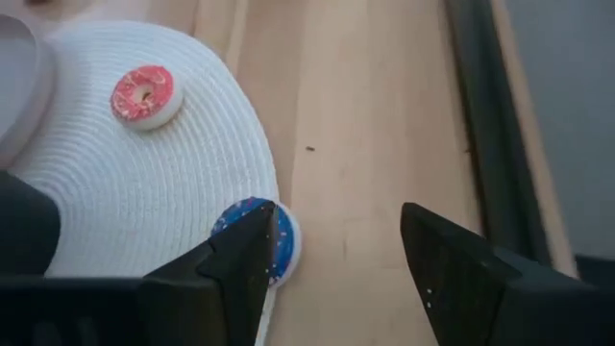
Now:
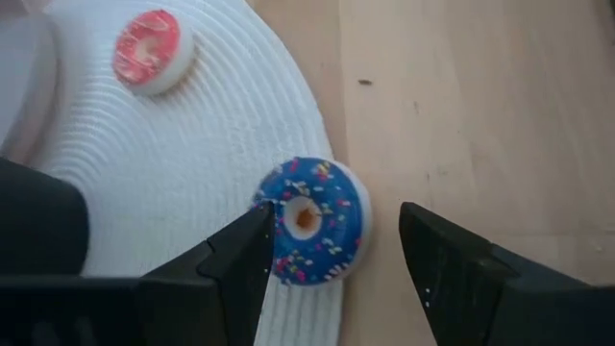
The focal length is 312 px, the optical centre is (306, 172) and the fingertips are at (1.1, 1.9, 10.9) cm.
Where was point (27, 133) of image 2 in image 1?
[14, 143]
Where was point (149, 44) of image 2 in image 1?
[146, 91]
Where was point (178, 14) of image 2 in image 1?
[173, 72]
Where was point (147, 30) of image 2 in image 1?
[146, 80]
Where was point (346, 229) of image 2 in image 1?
[281, 252]
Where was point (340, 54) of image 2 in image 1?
[296, 124]
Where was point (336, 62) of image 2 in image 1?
[292, 129]
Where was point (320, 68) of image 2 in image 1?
[279, 132]
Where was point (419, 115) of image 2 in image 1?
[344, 180]
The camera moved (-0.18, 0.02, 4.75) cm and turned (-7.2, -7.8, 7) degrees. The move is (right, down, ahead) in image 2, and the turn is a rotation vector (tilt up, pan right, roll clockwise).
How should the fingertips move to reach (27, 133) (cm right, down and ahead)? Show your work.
Match in image 1: (14, 143)
Lens distortion: small
Corrected for the turn = (14, 143) rotated by (7.2, 7.8, -7) degrees = (79, 138)
Parallax in x = 79 - 27 = 52 px
Pixels from centre = 79 - 306 = -227 px
Depth = (focal length * move right - pixels from centre * move ahead) / parallax = (312 * (-0.18) - (-227) * 4.75) / 52 = (-56.16 - (-1078.25)) / 52 = 1022.09 / 52 = 19.7 cm
Right of the camera ≈ -17.9 cm
Down from the camera ≈ -2.5 cm
From the fingertips = (right, down, depth) - fingertips = (-17.9, -2.5, 19.7) - (1.1, 1.9, 10.9) = (-19.0, -4.4, 8.8) cm
Between the fingers? no
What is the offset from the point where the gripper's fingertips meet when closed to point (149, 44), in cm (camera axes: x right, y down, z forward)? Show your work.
Match in image 1: (146, 91)
Lens distortion: small
Corrected for the turn = (146, 91) rotated by (7.2, 7.8, -7) degrees = (181, 71)
Parallax in x = 181 - 149 = 32 px
Pixels from centre = 181 - 306 = -125 px
Depth = (focal length * move right - pixels from centre * move ahead) / parallax = (312 * (-0.18) - (-125) * 4.75) / 32 = (-56.16 - (-593.75)) / 32 = 537.59 / 32 = 16.8 cm
Right of the camera ≈ -8.6 cm
Down from the camera ≈ -7.0 cm
From the fingertips = (right, down, depth) - fingertips = (-8.6, -7.0, 16.8) - (1.1, 1.9, 10.9) = (-9.7, -8.9, 5.9) cm
Between the fingers? no
